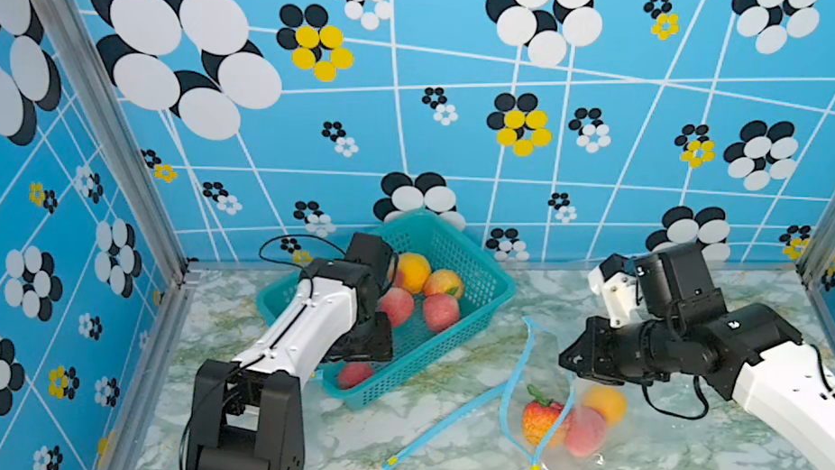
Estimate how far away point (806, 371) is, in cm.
54.3
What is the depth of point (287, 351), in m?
0.63
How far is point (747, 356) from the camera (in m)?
0.56
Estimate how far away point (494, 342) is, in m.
1.12
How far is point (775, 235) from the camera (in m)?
1.21
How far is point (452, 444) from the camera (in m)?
1.00
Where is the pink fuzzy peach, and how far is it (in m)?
(588, 431), 0.879 m
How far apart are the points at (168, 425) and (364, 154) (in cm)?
53.1
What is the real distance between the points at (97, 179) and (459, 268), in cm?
58.7
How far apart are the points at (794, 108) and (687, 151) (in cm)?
16.4
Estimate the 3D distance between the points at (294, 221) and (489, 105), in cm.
41.2
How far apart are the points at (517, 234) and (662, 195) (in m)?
0.26
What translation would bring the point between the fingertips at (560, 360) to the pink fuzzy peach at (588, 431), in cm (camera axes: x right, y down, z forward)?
4.6, 9.7, 5.8
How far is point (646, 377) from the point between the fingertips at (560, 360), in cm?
13.5
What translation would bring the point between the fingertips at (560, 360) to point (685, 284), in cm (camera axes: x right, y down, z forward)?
8.9, -8.2, -18.9
